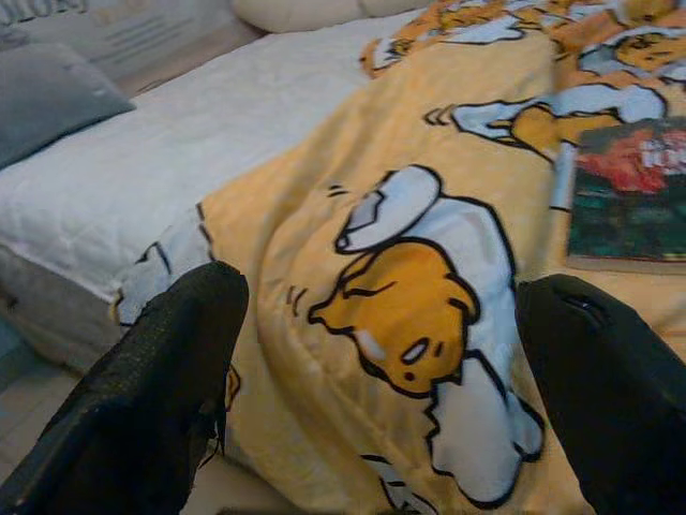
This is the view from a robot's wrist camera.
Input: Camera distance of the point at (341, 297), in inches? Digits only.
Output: 16
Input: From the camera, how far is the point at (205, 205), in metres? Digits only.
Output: 0.55
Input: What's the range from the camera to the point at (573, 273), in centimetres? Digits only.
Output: 32
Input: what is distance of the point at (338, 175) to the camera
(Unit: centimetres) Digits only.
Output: 49
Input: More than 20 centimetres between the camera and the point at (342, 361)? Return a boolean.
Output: True
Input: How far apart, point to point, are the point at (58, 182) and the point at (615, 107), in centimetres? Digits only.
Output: 91
